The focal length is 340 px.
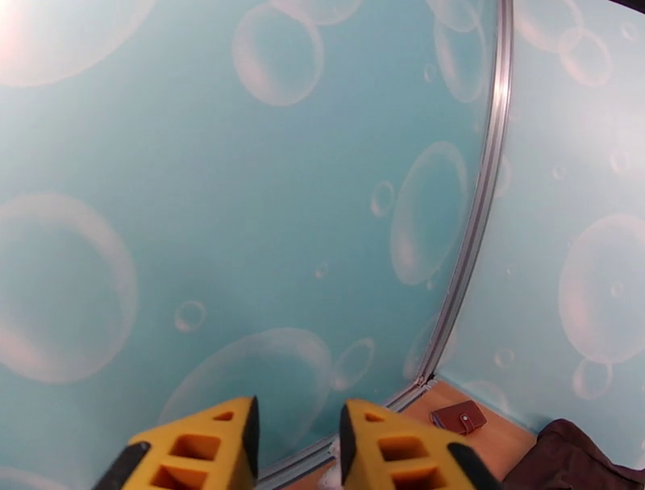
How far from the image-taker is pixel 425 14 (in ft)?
1.20

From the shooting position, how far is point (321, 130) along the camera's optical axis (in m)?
0.33

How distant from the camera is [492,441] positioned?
48.4 cm

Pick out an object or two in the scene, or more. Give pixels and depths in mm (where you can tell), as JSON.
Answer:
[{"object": "wallet", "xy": [458, 417], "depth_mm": 529}, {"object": "bubble-patterned wall", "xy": [242, 201], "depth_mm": 301}, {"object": "dark garment", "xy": [580, 460]}]

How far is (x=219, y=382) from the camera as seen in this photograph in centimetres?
34.9

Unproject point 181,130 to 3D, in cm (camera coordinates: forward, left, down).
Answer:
(24.3, 9.5, -9.1)

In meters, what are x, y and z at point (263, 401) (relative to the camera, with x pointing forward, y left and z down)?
(0.404, 0.052, 0.199)

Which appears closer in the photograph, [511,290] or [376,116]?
[376,116]

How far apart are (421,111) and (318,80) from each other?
194 millimetres

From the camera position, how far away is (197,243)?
28.5 cm

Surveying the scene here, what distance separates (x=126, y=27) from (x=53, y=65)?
0.203ft

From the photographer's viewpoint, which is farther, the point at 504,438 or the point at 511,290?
the point at 511,290

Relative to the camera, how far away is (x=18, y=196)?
17.2 cm

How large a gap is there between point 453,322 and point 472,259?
5.99 inches

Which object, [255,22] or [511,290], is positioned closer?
[255,22]

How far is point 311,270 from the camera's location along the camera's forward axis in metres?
0.39

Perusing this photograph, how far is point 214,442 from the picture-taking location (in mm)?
67

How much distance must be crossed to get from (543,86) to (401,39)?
37.7 centimetres
